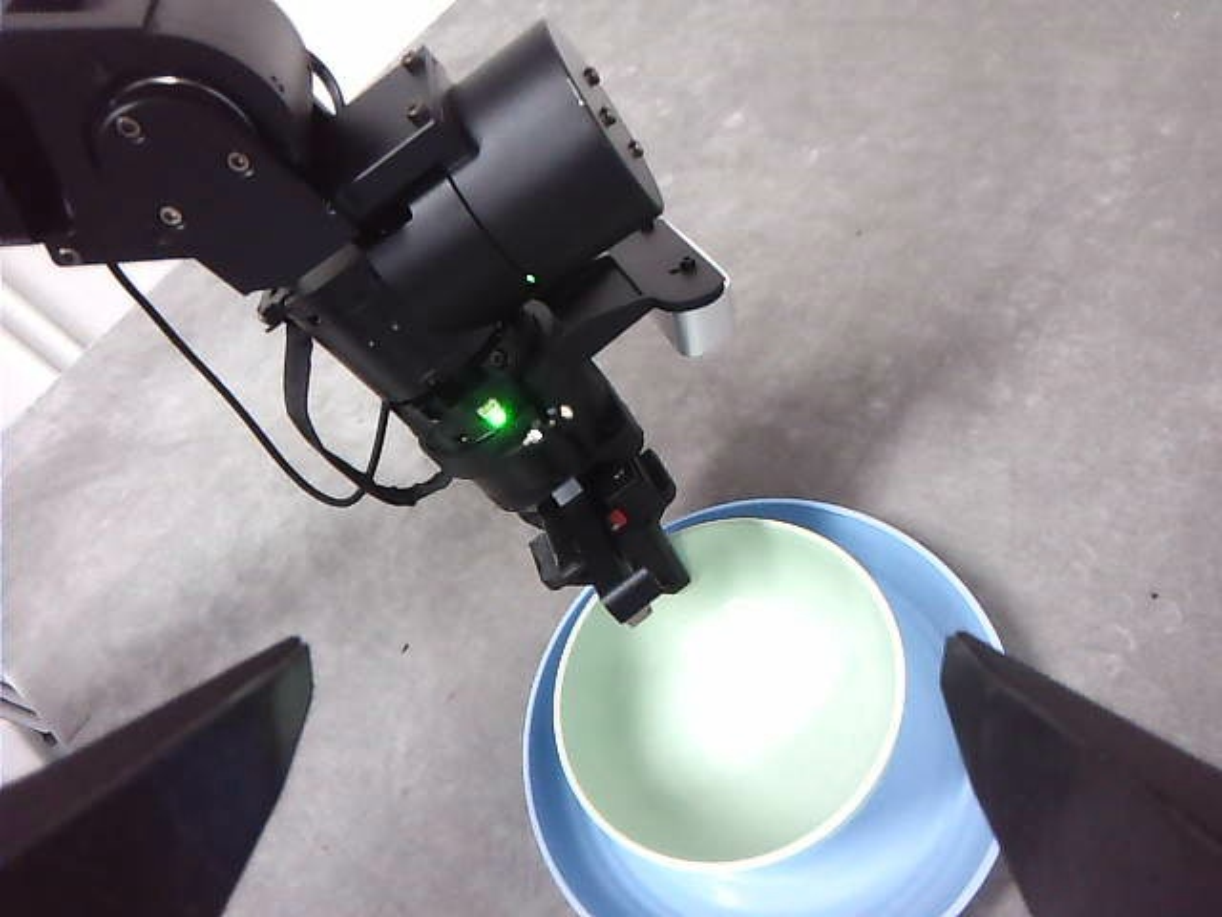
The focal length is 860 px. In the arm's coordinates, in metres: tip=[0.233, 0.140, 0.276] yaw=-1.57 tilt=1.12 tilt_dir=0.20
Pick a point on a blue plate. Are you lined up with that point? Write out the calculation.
Blue plate: at (913, 854)
Spot straight below the gripper: below the picture
Offset right in the picture ~ 0.018 m
Offset up in the picture ~ 0.039 m
Picture right, in the arm's axes = (cos(yaw), sin(yaw)) = (cos(-1.57), sin(-1.57)) = (0.001, -1.000)
Picture up, in the arm's axes = (-sin(yaw), cos(yaw)) = (1.000, 0.001)
Move = offset right * picture right + offset up * picture up = 0.018 * (0.001, -1.000) + 0.039 * (1.000, 0.001) = (0.039, -0.018) m
Goal = tip + move = (0.233, 0.140) + (0.039, -0.018) = (0.272, 0.122) m
Distance to move = sqrt(0.039**2 + (-0.018)**2) = 0.043 m
Lined up (within 0.02 m)? 0.043 >= 0.02, so no
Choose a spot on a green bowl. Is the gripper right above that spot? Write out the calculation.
Green bowl: at (728, 726)
Spot straight below the gripper: below the picture
Offset right in the picture ~ -0.045 m
Offset up in the picture ~ 0.093 m
Picture right, in the arm's axes = (cos(yaw), sin(yaw)) = (cos(-1.57), sin(-1.57)) = (0.001, -1.000)
Picture up, in the arm's axes = (-sin(yaw), cos(yaw)) = (1.000, 0.001)
Move = offset right * picture right + offset up * picture up = -0.045 * (0.001, -1.000) + 0.093 * (1.000, 0.001) = (0.093, 0.045) m
Goal = tip + move = (0.233, 0.140) + (0.093, 0.045) = (0.326, 0.185) m
Distance to move = sqrt(0.093**2 + 0.045**2) = 0.103 m
Lined up (within 0.02 m)? 0.103 >= 0.02, so no
